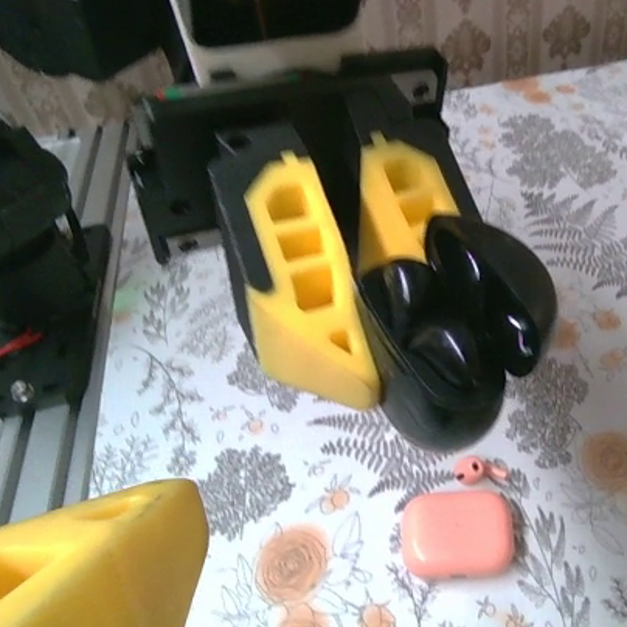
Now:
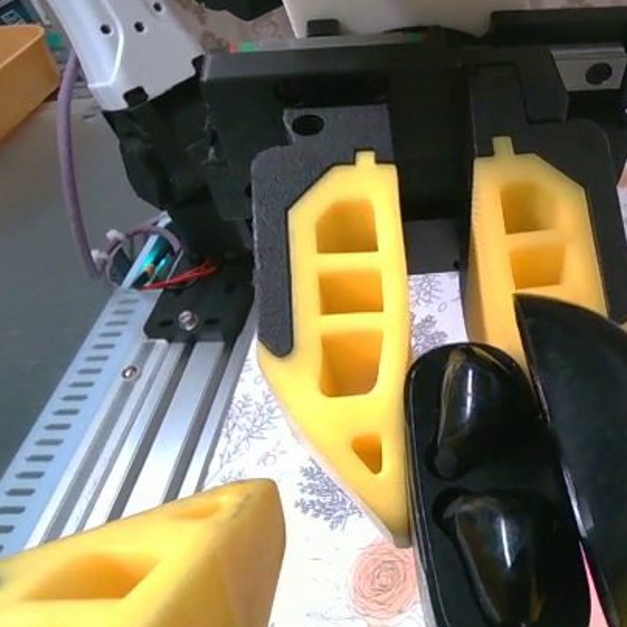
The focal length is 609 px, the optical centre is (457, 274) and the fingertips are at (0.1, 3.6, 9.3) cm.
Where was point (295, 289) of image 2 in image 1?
[264, 247]
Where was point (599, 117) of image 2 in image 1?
[431, 117]
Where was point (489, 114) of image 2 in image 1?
[363, 118]
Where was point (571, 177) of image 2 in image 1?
[426, 151]
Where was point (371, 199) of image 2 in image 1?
[299, 181]
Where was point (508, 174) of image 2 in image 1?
[385, 154]
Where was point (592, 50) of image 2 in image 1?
[414, 76]
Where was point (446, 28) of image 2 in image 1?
[311, 71]
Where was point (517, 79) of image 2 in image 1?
[376, 96]
